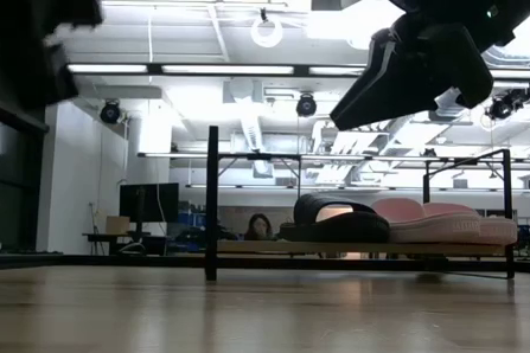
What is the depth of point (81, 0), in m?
0.360
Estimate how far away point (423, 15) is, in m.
0.280
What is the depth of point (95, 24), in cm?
39.6
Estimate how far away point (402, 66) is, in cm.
27.6
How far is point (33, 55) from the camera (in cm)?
30.0
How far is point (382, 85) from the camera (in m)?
0.303
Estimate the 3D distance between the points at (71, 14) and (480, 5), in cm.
35.9
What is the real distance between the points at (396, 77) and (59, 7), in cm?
31.5
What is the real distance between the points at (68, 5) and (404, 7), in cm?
30.4
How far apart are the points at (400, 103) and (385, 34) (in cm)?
12.9
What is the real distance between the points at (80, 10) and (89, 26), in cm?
2.4
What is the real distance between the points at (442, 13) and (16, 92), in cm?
39.0
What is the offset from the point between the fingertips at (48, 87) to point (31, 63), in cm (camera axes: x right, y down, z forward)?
-0.5, -1.4, -1.4
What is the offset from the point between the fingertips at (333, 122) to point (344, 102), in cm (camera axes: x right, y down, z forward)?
1.0, -2.0, 0.6
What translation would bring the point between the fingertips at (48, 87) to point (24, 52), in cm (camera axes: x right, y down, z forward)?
-1.0, -2.2, -1.4
